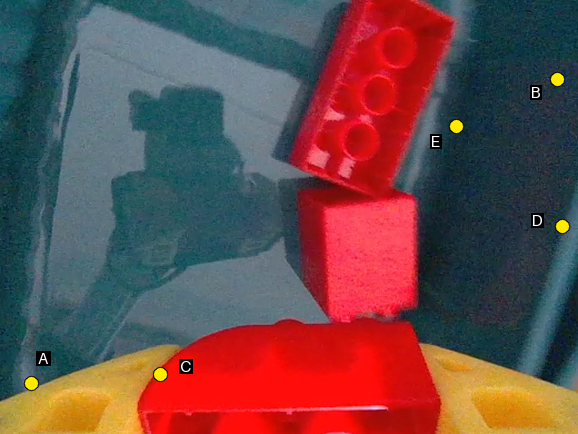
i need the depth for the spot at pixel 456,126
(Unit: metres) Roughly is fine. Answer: 0.16
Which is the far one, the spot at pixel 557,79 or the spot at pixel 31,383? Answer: spot at pixel 31,383
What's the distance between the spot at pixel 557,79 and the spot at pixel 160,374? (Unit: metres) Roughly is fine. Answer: 0.13
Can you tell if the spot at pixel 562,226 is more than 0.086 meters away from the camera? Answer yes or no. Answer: Yes.
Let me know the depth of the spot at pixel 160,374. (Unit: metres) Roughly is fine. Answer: 0.07
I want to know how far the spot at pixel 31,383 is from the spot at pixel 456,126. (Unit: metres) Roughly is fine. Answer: 0.18
